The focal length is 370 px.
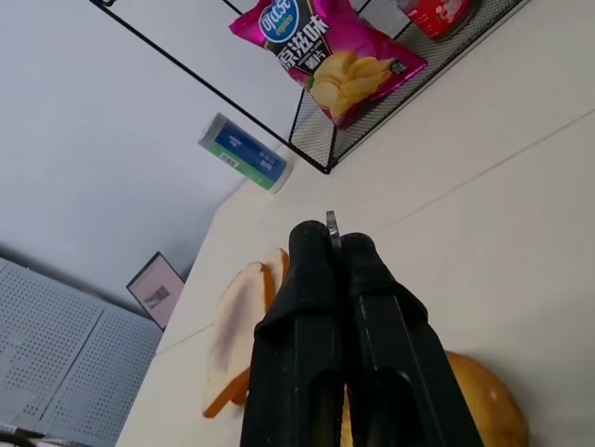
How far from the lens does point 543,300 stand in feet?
0.553

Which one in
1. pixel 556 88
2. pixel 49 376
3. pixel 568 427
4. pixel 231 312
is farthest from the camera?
pixel 49 376

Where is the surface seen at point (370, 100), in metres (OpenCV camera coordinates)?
(0.095, -0.151, 0.447)

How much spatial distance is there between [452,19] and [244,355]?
15.16 inches

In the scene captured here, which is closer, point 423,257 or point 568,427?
point 568,427

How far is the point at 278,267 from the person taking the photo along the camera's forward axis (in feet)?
1.250

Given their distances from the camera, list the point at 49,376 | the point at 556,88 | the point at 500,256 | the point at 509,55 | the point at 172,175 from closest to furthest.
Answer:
1. the point at 500,256
2. the point at 556,88
3. the point at 509,55
4. the point at 172,175
5. the point at 49,376

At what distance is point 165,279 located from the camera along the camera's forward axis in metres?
1.114

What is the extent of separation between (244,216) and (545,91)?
1.761 ft

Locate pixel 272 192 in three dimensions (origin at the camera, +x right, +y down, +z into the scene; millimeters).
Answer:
(-33, -52, 617)

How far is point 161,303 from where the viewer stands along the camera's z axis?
1.208 meters

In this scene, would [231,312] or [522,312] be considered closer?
[522,312]

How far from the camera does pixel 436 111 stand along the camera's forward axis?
1.103 ft

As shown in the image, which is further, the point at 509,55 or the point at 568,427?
the point at 509,55

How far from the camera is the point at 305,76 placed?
430mm

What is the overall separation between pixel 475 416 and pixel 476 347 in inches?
1.67

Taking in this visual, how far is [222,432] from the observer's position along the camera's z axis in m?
0.344

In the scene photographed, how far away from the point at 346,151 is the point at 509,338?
1.022 feet

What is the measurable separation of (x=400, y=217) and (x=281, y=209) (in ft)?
0.902

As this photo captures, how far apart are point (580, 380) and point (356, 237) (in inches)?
4.77

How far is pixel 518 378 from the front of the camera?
159 millimetres

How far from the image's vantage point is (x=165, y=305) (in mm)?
1204

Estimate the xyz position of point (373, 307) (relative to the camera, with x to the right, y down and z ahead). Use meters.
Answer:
(0.015, 0.015, 0.067)
